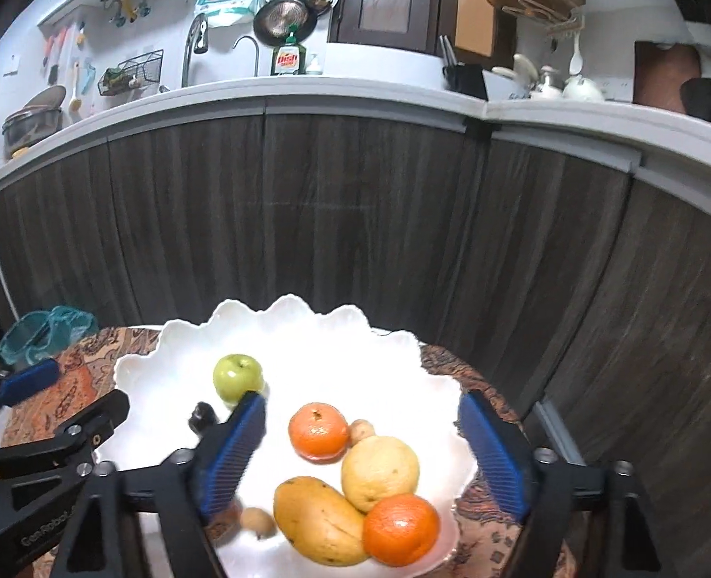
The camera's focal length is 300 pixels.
What's the z-distance of the lemon at (x=380, y=472) from the camera? (Unit: inches) Number only.
6.2
Depth estimate for the white scalloped platter at (x=397, y=361), please. (Unit: inches) Number only.
10.0
Is the distance from the camera to the green apple at (x=238, y=376) greater than the distance to the mango at (x=317, y=519)? Yes or no?
yes
In this image, which is closer: the surface at (x=459, y=299) or the surface at (x=400, y=110)?
surface at (x=400, y=110)
Is the surface at (x=203, y=186) nearer to the point the photo was taken from than the surface at (x=498, y=514)? Yes or no?
no
Tell me which of the surface at (x=359, y=266) and the surface at (x=469, y=124) is more distant from the lens.
surface at (x=359, y=266)
